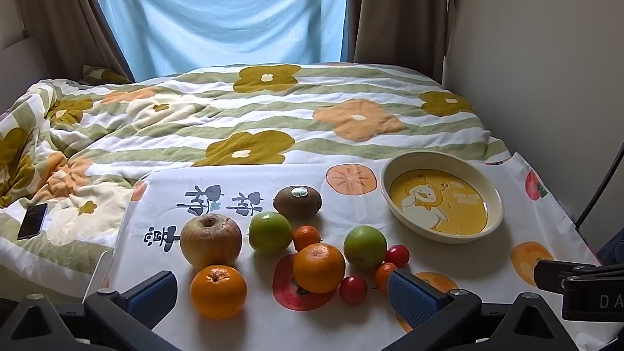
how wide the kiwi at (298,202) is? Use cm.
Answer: ~4.4 cm
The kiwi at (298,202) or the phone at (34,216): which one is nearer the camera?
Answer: the kiwi
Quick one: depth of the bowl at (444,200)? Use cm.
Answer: ~46.0 cm
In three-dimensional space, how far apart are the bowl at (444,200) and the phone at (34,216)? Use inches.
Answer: ~38.9 in
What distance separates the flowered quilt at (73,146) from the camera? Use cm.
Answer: ~97.8 cm
